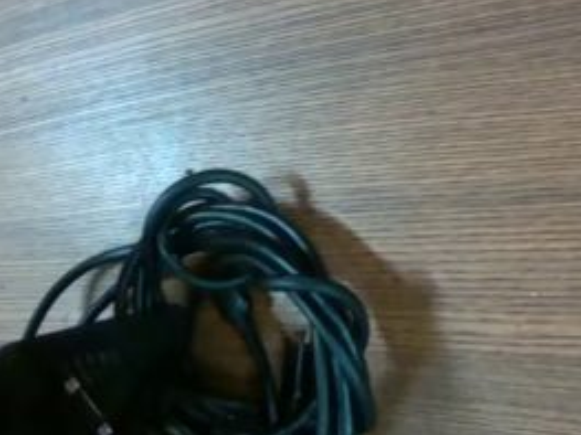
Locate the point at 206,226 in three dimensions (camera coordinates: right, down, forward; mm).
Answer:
(-34, 4, 286)

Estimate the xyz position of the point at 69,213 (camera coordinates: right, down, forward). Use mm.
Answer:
(-107, -2, 341)

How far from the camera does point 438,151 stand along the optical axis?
0.873 feet

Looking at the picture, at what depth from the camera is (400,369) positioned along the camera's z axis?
27.0 centimetres

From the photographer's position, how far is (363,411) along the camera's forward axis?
25.5cm

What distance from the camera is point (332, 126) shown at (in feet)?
0.933

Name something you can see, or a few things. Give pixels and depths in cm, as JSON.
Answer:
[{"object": "coil", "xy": [257, 345], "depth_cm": 28.6}]

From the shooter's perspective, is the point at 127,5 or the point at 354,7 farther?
the point at 127,5

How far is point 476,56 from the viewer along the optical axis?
10.29 inches

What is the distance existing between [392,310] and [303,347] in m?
0.037

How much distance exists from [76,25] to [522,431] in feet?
0.866

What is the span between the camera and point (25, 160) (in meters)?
0.354

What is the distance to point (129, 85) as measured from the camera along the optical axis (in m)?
0.327

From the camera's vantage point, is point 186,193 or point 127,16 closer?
point 186,193

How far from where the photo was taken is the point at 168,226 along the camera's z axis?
290 mm

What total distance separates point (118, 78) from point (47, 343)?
13.8 cm

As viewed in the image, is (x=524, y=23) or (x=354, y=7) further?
(x=354, y=7)
